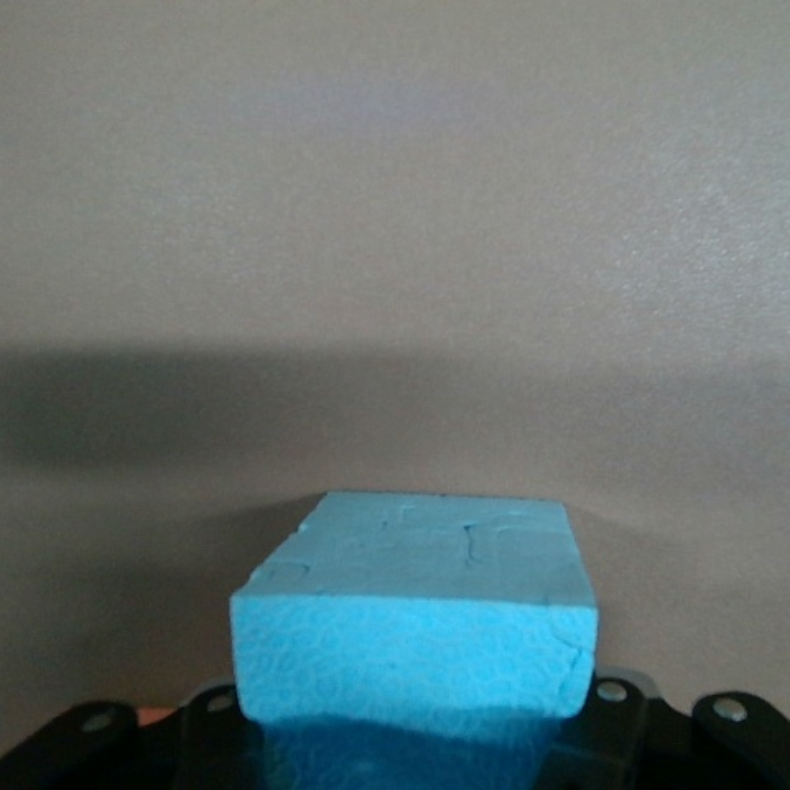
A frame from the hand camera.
1. I'm about to grab the light blue block at (438, 616). How wide is it in inches? Roughly is fine.
2 inches
2. Give me the range from the camera to the light blue block at (438, 616). [inches] Roughly is fine.
4 inches
